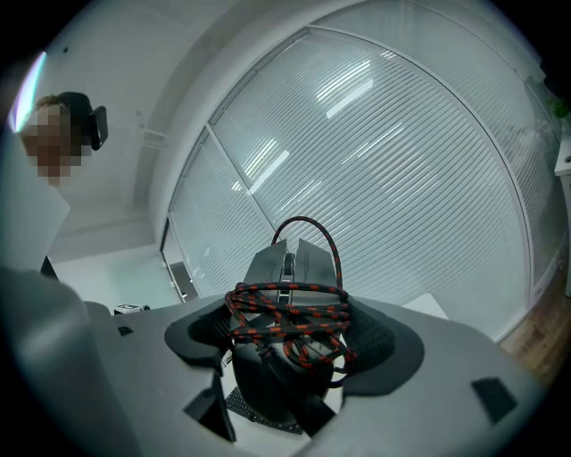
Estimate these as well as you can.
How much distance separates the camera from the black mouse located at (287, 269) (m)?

Around 0.112 m.

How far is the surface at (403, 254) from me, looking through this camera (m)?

Around 0.429 m.

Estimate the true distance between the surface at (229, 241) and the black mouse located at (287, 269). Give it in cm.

Around 85.3 cm.

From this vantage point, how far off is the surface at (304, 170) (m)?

Around 0.592 m.

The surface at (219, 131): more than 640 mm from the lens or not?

Yes.

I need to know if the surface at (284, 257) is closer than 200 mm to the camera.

Yes.

